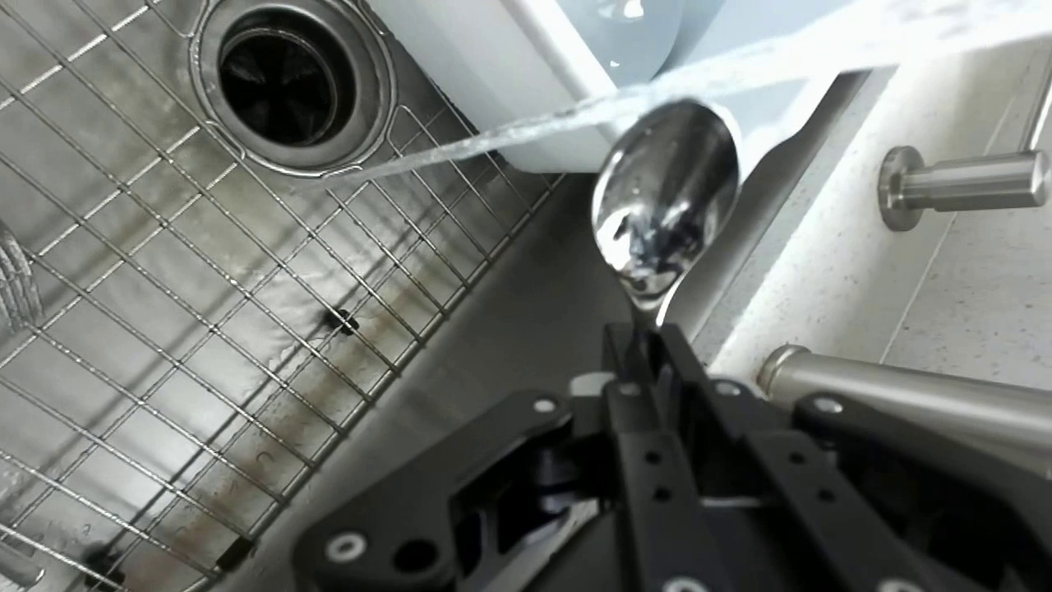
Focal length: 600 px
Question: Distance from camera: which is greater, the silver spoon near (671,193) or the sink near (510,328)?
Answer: sink

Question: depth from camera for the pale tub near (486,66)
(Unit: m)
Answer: 0.330

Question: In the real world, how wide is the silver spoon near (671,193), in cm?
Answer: 4.8

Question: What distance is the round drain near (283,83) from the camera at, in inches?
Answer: 15.8

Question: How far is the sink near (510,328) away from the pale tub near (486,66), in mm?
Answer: 171

